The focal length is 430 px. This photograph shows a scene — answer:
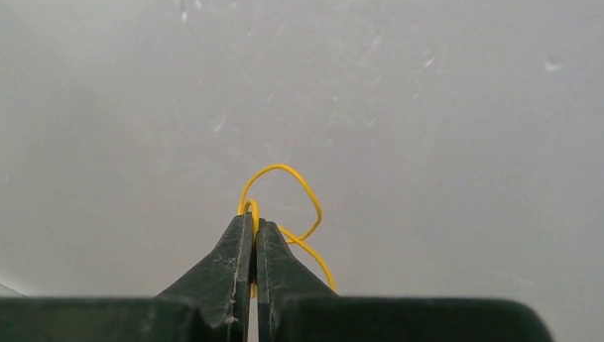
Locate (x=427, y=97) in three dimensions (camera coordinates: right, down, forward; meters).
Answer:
(0.070, -0.041, 0.248)

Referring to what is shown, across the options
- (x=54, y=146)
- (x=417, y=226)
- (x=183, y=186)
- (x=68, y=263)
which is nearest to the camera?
(x=417, y=226)

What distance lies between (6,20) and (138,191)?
0.587 feet

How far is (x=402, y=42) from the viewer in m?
0.237

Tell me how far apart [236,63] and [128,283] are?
1.049ft

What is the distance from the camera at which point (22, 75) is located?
0.359 metres

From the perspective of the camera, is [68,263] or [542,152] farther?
[68,263]

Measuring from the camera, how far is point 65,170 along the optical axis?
1.333 ft

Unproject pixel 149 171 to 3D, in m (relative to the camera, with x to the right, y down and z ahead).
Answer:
(-0.134, 0.001, 0.364)

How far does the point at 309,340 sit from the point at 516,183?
25.5cm

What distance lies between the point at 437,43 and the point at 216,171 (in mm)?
185

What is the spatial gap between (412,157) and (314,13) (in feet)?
0.341

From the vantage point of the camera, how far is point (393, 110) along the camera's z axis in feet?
0.851

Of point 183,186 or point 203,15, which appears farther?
point 183,186

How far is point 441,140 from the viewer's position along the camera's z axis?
0.848 ft

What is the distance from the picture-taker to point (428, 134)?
260 mm

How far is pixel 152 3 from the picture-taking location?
278 mm

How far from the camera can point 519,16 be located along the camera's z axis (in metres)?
0.213

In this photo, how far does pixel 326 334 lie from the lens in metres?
0.033

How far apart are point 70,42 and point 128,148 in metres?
0.095

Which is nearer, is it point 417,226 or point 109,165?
point 417,226

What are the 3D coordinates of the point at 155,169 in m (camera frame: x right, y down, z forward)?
(-0.127, -0.002, 0.359)

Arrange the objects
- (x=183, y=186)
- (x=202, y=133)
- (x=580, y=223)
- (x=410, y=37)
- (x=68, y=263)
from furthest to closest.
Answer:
(x=68, y=263) → (x=183, y=186) → (x=202, y=133) → (x=580, y=223) → (x=410, y=37)
